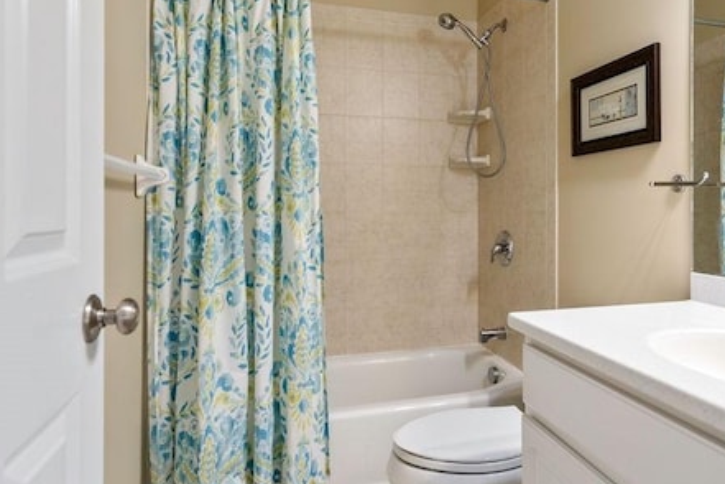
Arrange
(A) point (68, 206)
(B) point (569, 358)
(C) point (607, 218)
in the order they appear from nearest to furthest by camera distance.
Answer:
(A) point (68, 206)
(B) point (569, 358)
(C) point (607, 218)

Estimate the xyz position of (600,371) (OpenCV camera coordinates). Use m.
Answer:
(0.37, 0.20, 0.69)

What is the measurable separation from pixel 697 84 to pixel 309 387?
148 cm

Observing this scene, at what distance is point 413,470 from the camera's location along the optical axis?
4.14 feet

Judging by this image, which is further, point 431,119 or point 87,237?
point 431,119

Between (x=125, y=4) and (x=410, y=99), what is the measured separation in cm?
139

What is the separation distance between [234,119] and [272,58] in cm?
26

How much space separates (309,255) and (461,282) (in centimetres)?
110

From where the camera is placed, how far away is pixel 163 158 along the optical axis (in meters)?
1.54

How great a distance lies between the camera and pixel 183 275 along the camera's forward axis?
1.57 metres

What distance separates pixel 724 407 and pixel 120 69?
4.64ft

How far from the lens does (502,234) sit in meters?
2.11

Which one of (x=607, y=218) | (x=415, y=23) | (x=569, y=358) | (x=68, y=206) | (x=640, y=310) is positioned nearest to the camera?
(x=68, y=206)

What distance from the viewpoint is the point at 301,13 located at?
1631mm

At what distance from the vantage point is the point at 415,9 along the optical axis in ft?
7.64

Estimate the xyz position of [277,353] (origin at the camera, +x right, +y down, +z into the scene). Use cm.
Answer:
(-28, 38, 168)

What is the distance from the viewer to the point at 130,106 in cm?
134

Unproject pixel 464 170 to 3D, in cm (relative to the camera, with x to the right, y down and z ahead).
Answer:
(56, -39, 243)

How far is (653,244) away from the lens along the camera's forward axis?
1220 millimetres

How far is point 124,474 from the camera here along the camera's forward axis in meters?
1.39

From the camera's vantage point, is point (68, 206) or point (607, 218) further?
point (607, 218)

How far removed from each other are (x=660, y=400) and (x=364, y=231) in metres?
1.84
